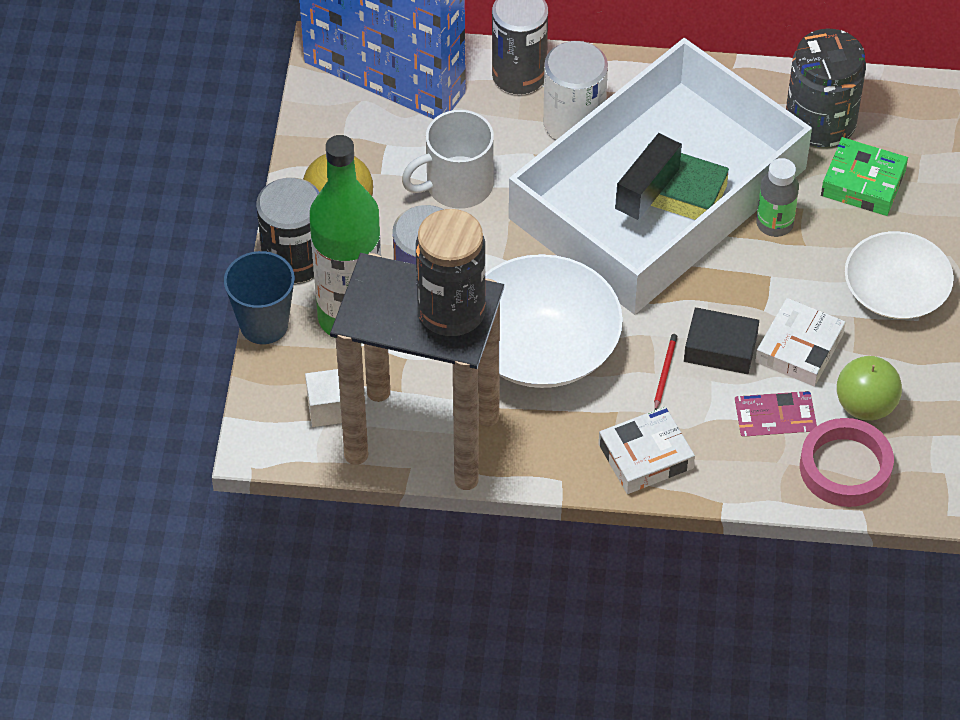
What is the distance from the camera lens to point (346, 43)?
11.004 ft

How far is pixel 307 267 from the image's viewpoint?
3.214m

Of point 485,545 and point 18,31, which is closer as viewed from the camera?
point 485,545

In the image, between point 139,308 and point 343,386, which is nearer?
point 343,386

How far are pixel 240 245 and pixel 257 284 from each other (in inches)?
36.93

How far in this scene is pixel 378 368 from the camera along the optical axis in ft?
10.134

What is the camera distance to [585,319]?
319.0 centimetres

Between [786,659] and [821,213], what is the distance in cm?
70.8

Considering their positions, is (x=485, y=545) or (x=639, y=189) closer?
(x=639, y=189)

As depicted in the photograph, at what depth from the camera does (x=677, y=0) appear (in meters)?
3.595

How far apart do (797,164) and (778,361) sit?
28.3 cm

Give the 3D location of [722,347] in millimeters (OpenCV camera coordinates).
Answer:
(271, -14, 3145)

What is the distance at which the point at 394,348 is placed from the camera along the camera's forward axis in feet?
9.493

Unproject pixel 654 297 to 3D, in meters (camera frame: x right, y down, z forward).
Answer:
(0.200, -0.072, 3.223)

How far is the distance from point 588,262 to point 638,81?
0.248 meters

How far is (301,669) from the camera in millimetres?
3710

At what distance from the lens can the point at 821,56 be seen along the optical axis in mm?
3269
